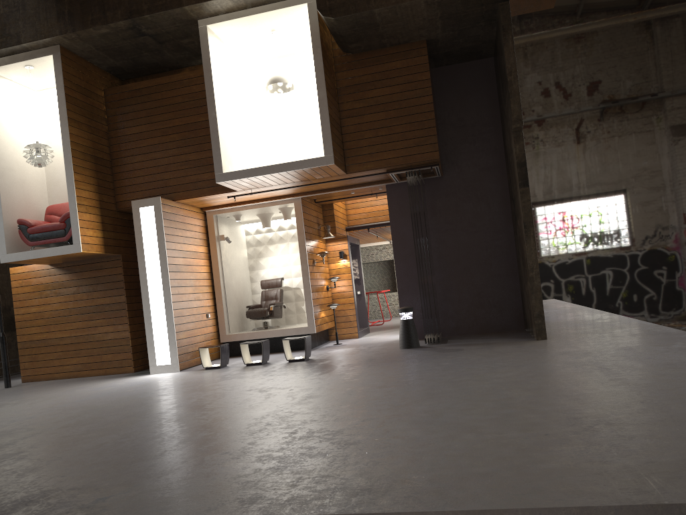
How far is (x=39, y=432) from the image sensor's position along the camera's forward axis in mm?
5924

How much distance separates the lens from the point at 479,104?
1106cm

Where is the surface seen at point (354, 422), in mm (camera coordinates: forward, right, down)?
(4795, 95, 1089)

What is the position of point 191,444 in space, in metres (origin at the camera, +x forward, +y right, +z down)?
(4.64, -1.19, 1.23)

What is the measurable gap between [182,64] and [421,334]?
6.91 metres

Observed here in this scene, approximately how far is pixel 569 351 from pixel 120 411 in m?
5.46

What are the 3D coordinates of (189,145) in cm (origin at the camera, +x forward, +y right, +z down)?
(1082, -280, -257)

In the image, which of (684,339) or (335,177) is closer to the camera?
(684,339)

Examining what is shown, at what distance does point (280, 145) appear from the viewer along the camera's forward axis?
1124cm

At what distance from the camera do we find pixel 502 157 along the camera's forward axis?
10988 mm

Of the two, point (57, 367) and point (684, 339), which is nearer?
point (684, 339)

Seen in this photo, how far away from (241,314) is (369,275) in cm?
968

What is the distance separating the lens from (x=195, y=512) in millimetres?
3081

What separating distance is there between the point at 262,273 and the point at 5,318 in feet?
20.1

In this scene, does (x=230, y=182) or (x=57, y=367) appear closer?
(x=230, y=182)

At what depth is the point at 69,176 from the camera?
10003mm

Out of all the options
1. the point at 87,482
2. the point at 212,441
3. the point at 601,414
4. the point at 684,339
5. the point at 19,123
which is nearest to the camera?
the point at 87,482

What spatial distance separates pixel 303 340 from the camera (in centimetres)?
1189

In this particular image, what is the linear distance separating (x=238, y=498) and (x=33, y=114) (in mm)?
10693

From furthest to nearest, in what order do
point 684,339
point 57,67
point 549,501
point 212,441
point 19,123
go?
1. point 19,123
2. point 57,67
3. point 684,339
4. point 212,441
5. point 549,501

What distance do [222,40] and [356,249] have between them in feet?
19.3

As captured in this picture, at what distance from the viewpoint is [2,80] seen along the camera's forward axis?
1065 centimetres

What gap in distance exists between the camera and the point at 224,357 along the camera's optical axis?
10245mm
